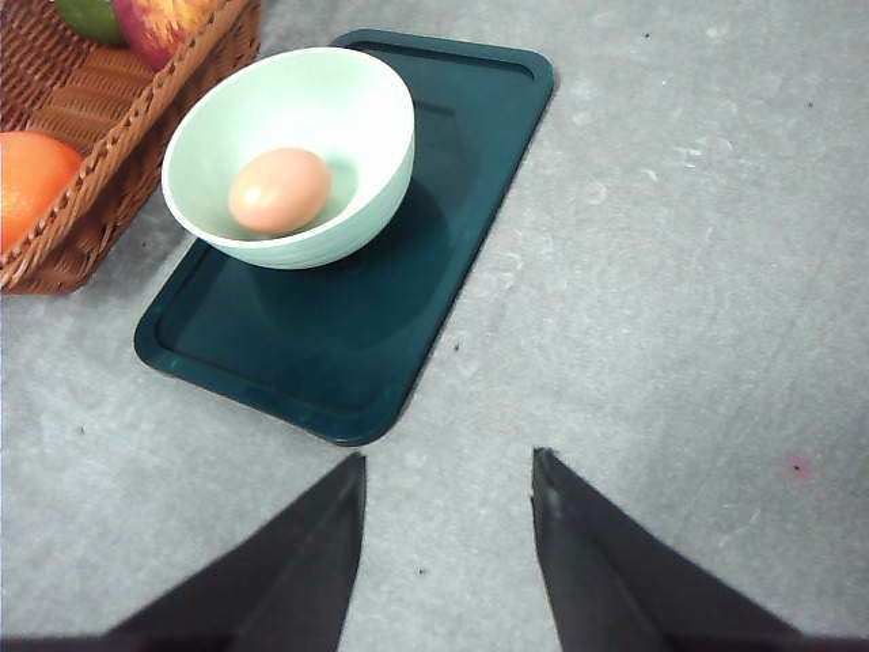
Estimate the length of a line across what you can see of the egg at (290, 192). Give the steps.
Actual span ≈ 5.1 cm
Edges: (230, 192), (329, 192)
Apparent span = 329 − 230 = 99 px
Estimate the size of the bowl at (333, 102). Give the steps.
Actual span ≈ 12.5 cm
Edges: (164, 158), (412, 158)
Apparent span = 412 − 164 = 248 px
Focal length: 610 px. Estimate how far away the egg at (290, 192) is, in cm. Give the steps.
Distance from the camera = focal length × actual span ÷ apparent span = 610 × 5.1 ÷ 99 = 31.4 cm
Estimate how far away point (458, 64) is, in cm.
40.1
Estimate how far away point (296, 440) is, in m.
0.304
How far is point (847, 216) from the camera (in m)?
0.305
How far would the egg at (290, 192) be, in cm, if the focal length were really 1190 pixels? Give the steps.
Distance from the camera = focal length × actual span ÷ apparent span = 1190 × 5.1 ÷ 99 = 61.3 cm
